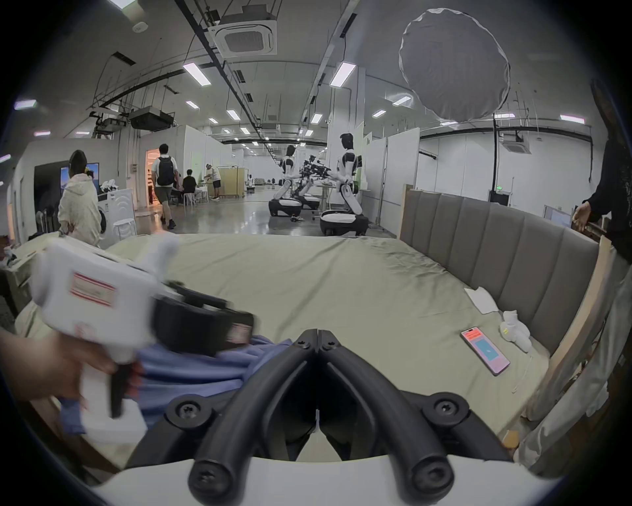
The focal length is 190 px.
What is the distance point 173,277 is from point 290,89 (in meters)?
8.443

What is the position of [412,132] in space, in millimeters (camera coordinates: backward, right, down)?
(-2171, 1449, -1802)

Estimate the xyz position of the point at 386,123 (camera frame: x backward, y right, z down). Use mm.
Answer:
(-7331, 3453, -6351)

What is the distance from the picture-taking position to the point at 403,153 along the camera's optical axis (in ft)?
8.277

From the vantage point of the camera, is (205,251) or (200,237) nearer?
(205,251)

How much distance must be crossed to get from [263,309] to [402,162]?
307.0 centimetres

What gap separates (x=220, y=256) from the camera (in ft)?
2.460

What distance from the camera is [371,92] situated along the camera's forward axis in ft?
17.715

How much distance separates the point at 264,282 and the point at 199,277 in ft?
0.790

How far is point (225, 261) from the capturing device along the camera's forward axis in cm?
71.2

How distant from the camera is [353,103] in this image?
16.359 ft

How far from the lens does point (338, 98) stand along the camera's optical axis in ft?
16.158

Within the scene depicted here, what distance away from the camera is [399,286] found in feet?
2.004

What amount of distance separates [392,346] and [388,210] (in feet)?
10.524

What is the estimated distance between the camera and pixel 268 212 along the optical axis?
14.982 ft

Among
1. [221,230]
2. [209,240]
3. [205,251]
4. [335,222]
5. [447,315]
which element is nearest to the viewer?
[447,315]

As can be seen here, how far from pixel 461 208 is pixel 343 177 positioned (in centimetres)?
197.6

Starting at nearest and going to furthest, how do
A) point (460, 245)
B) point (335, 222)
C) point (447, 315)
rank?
point (447, 315) < point (460, 245) < point (335, 222)

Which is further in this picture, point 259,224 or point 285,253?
point 259,224

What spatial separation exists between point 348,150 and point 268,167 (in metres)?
5.978

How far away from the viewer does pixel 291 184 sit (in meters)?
3.930

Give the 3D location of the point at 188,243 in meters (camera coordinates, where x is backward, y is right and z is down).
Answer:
(-0.872, -0.697, -0.054)

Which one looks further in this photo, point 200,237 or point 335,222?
point 335,222
